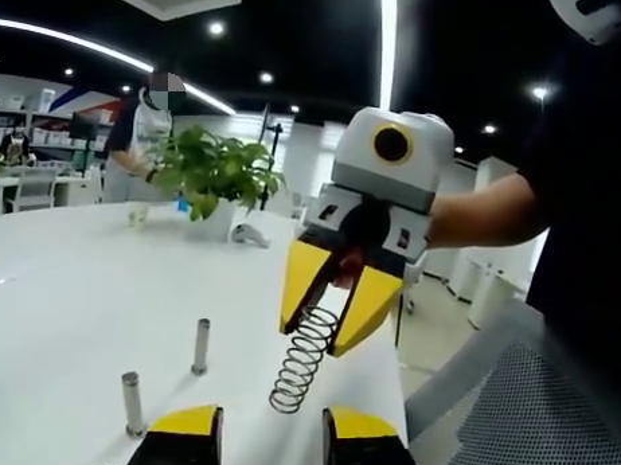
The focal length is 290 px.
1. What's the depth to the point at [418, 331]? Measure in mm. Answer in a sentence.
The distance between the lens and the point at [418, 331] is 2551mm.
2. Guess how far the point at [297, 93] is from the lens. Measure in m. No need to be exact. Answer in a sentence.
Relative to the camera, the point at [297, 93] sits at a depth of 4.36m.
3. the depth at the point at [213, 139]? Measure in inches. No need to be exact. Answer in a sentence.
In this image, the depth of the point at [213, 139] is roughly 30in.
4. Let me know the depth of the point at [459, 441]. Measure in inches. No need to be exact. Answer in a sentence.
Relative to the camera, the point at [459, 441] sits at a depth of 8in.
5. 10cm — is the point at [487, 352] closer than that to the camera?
no
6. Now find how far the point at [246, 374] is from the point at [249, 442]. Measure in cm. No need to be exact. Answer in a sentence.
Measured point to point, the point at [249, 442] and the point at [246, 374] are 9cm apart.
